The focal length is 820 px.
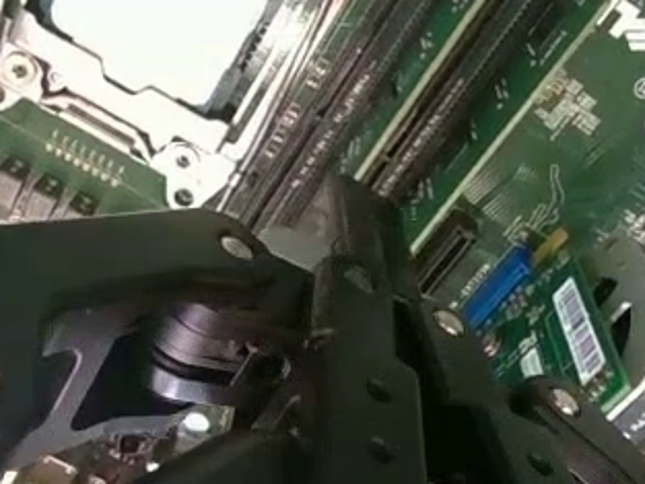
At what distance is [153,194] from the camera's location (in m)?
0.224

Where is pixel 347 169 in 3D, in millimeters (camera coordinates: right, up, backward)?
(6, 19, -214)

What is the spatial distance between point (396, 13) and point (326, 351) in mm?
116

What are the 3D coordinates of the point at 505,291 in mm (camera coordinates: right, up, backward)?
(49, -13, -220)

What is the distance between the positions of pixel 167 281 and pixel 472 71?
0.119 metres

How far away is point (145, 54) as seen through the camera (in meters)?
0.198

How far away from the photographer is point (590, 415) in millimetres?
124

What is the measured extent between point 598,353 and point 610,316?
1.2 cm

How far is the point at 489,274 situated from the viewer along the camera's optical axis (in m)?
0.229

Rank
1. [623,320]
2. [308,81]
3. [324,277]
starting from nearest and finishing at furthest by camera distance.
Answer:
[324,277] < [623,320] < [308,81]

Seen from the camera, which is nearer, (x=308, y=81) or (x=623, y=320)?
(x=623, y=320)

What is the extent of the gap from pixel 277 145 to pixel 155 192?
0.037 metres

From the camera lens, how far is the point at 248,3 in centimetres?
19.0

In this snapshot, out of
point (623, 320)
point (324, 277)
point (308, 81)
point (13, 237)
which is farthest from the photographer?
point (308, 81)

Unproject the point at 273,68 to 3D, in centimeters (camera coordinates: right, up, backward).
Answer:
(-1.2, 4.2, -20.1)

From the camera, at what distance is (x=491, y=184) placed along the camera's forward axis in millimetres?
216

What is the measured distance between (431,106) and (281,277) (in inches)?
3.63

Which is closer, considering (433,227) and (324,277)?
(324,277)

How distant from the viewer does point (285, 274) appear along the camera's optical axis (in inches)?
5.01

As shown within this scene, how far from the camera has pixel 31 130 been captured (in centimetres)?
21.7

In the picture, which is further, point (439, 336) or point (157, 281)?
point (439, 336)

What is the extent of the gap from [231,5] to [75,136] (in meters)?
0.059

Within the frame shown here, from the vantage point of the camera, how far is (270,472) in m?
0.084
